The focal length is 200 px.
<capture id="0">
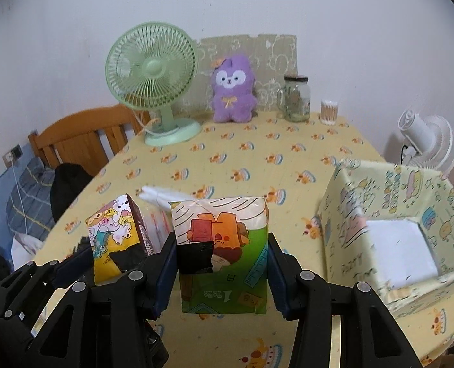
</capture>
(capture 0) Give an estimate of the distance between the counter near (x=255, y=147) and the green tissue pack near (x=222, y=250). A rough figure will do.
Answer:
approx. 0.37 m
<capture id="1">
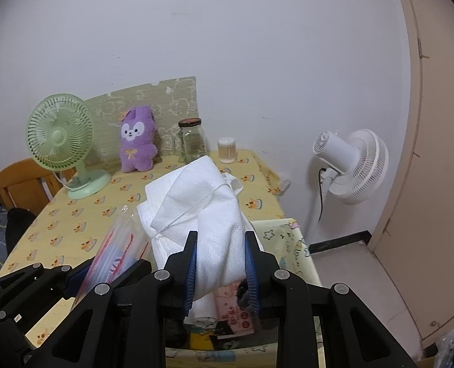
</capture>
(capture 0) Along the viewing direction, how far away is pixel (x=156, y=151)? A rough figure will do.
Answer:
approx. 0.49 m
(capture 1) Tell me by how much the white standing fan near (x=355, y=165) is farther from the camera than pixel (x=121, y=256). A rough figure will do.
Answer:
approx. 0.45 m
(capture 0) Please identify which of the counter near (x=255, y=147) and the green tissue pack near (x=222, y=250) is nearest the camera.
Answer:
the green tissue pack
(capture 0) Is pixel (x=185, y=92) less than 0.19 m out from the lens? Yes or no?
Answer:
no
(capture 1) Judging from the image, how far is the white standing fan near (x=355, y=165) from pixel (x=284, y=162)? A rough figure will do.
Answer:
approx. 0.29 m
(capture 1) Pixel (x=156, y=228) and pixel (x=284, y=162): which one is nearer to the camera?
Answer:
pixel (x=156, y=228)
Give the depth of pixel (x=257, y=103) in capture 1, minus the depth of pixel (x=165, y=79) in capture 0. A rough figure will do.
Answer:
0.27 m
